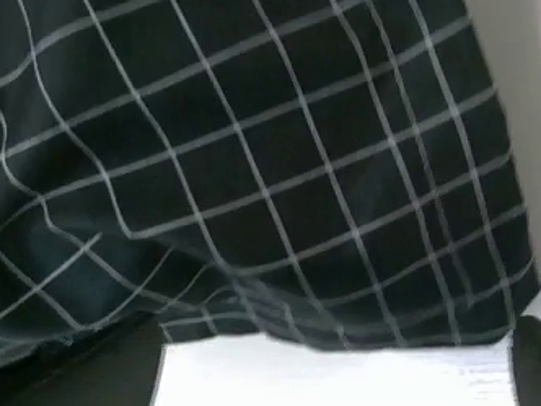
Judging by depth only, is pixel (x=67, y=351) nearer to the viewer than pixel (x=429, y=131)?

yes

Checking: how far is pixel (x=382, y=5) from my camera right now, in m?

0.167 m

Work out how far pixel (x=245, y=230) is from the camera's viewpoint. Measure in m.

0.173 m

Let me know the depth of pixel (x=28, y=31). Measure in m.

0.190 m

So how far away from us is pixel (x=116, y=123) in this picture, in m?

0.179 m

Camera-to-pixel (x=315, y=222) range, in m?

0.171 m

